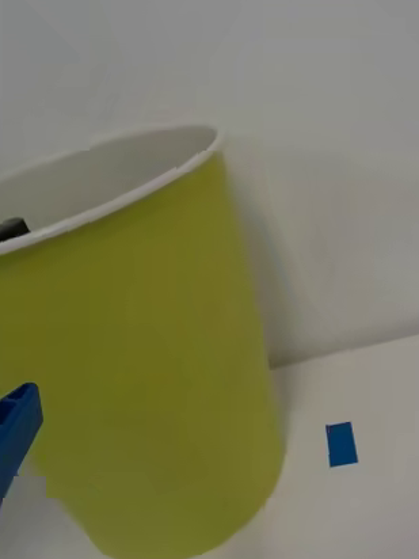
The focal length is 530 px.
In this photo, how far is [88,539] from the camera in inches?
14.86

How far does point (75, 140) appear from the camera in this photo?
0.395 meters

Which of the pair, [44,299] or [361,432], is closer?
[44,299]

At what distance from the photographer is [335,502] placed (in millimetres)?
338

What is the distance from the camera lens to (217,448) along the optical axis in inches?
12.45

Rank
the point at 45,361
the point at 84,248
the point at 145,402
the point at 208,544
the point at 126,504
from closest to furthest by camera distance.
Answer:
the point at 84,248, the point at 45,361, the point at 145,402, the point at 126,504, the point at 208,544

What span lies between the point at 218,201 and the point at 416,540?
0.715 feet

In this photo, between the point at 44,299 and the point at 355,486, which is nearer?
the point at 44,299

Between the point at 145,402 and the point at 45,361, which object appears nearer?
the point at 45,361

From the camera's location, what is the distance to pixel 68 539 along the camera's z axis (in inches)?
15.09

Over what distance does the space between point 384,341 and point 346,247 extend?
0.327 feet

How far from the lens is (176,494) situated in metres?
0.314

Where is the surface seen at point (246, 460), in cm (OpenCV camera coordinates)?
(2.3, 11.1, 33.6)

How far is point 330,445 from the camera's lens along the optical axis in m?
0.379

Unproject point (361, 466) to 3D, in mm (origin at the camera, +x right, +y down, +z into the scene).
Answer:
(101, 123, 355)

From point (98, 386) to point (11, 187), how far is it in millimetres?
193

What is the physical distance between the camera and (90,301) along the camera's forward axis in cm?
24.3

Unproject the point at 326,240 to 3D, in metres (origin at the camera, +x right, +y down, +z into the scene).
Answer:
(0.094, -0.032, 0.424)

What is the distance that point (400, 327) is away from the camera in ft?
1.508

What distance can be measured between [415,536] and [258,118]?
28.5 cm

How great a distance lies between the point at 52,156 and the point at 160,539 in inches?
10.69

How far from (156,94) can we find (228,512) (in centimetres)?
28.2

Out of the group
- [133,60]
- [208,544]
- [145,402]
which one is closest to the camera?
[145,402]
